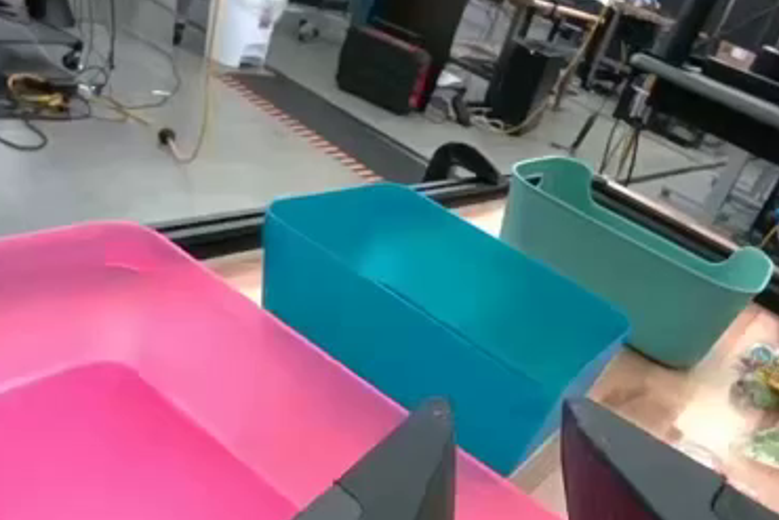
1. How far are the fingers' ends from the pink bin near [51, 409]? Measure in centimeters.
The gap is 24.6 centimetres.
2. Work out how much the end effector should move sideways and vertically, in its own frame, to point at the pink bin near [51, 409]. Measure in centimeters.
Move 17.5 centimetres to the left and 8.0 centimetres down.
